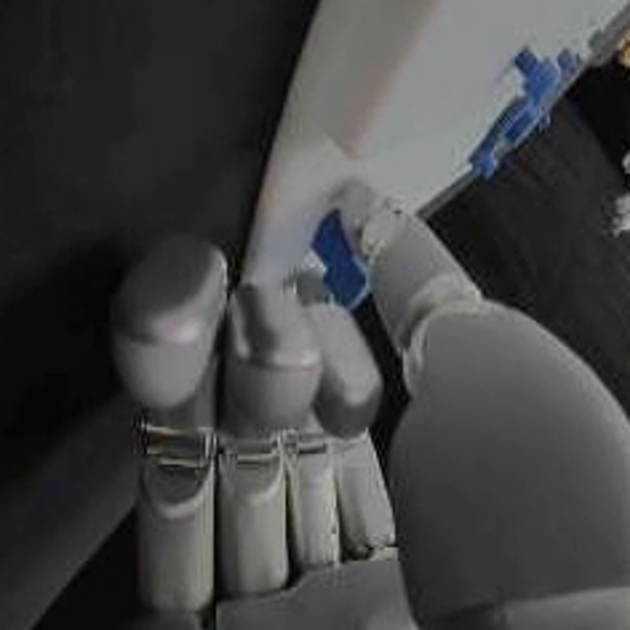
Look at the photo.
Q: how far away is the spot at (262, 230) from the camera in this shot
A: Looks like 4.1 in.
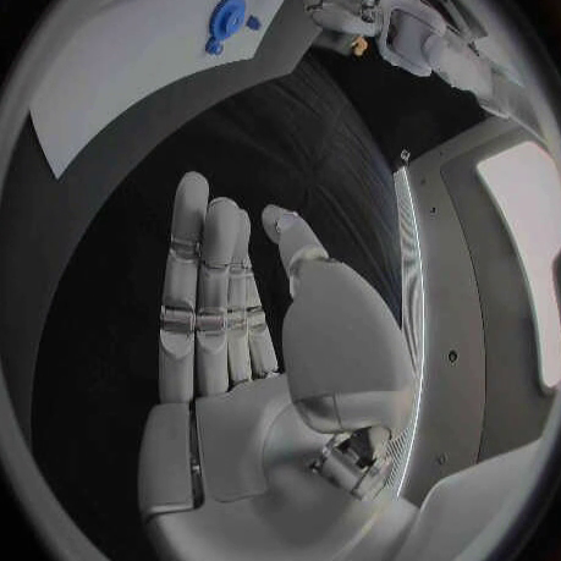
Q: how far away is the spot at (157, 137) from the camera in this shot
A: Looks like 7.2 in.
